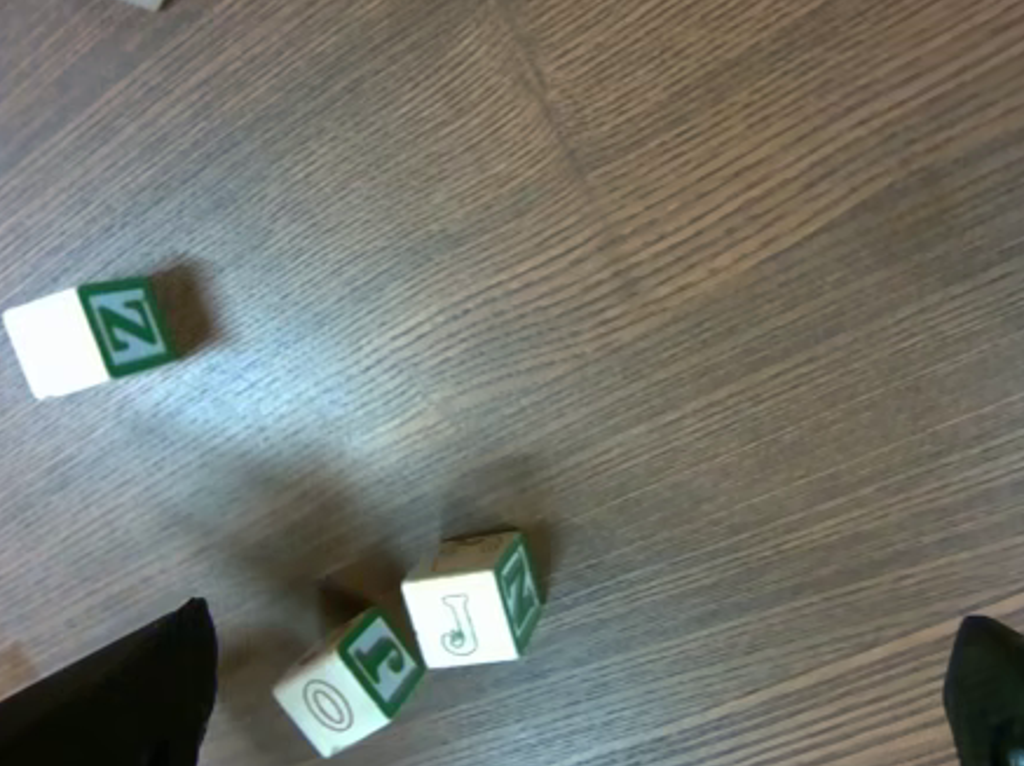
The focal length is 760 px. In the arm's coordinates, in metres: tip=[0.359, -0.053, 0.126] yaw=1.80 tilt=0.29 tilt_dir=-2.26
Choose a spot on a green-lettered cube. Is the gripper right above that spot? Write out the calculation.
Green-lettered cube: at (90, 338)
Where the gripper would land: (664, 403)
Gap right in the picture ≈ -0.170 m
Gap up in the picture ≈ 0.017 m
Picture right, in the arm's axes = (cos(yaw), sin(yaw)) = (cos(1.80), sin(1.80)) = (-0.227, 0.974)
Picture up, in the arm's axes = (-sin(yaw), cos(yaw)) = (-0.974, -0.227)
Move = gap right × picture right + gap up × picture up = -0.170 × (-0.227, 0.974) + 0.017 × (-0.974, -0.227) = (0.022, -0.169) m
New position = tip + move = (0.359, -0.053) + (0.022, -0.169) = (0.381, -0.222) m
Length of the move = √(0.022² + (-0.169)²) = 0.170 m
Lined up (within 0.02 m)? 0.170 ≥ 0.02, so no
